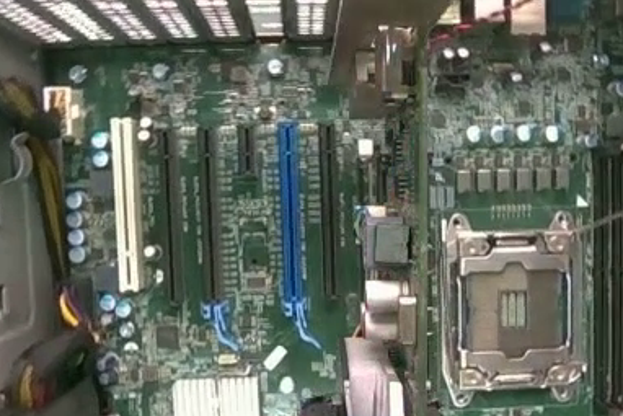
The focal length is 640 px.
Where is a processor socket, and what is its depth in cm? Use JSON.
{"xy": [508, 281], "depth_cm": 33.8}
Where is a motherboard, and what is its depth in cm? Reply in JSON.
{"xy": [243, 208], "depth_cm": 33.3}
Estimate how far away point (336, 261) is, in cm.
33.4
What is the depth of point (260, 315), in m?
0.336
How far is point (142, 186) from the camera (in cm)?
32.8
